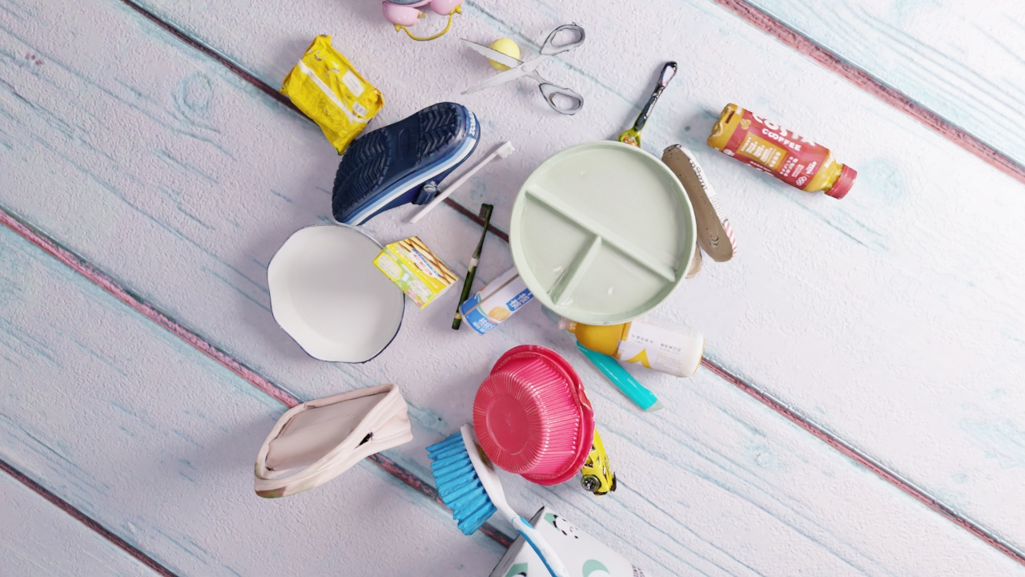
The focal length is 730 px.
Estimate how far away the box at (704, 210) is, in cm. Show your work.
Edge pixels: (675, 144), (723, 262)
Actual span across the view ≈ 16.0 cm
Span in pixels = √((723 − 675)² + (262 − 144)²) = 127 px
Depth = focal length × actual span ÷ span in pixels = 730 × 16.0 ÷ 127 = 92.0 cm
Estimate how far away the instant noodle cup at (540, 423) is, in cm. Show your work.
Edge pixels: (535, 345), (535, 483)
Actual span across the view ≈ 18.4 cm
Span in pixels = 483 − 345 = 138 px
Depth = focal length × actual span ÷ span in pixels = 730 × 18.4 ÷ 138 = 97.3 cm
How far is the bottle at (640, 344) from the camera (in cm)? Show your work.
Edge pixels: (561, 318), (701, 358)
Actual span across the view ≈ 19.2 cm
Span in pixels = √((701 − 561)² + (358 − 318)²) = 146 px
Depth = focal length × actual span ÷ span in pixels = 730 × 19.2 ÷ 146 = 96.0 cm
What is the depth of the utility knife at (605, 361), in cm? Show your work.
Edge pixels: (541, 307), (657, 409)
Actual span across the view ≈ 21.3 cm
Span in pixels = √((657 − 541)² + (409 − 307)²) = 154 px
Depth = focal length × actual span ÷ span in pixels = 730 × 21.3 ÷ 154 = 101.0 cm
